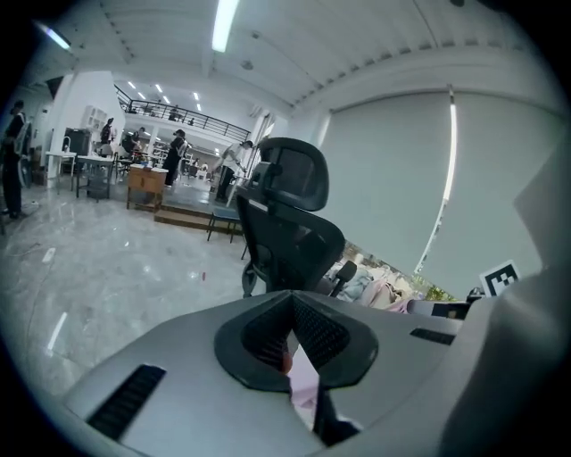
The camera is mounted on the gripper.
Find the distance between the spot at [252, 188] and the camera.
377 mm

Quick one: the spot at [319, 207] nearer the lens than the spot at [219, 239]? True or false?
true

Estimate the camera's range to the spot at [214, 292].
1028 mm

For the spot at [182, 311] and the spot at [310, 249], which is farther from the camera?
the spot at [182, 311]

Let me know the depth of the spot at [265, 311].
75 mm

How far is the spot at [219, 239] located from the spot at [310, 249]?
1907 mm

Please determine how far apart the spot at [252, 188] and the spot at [182, 311] are.
1036 mm

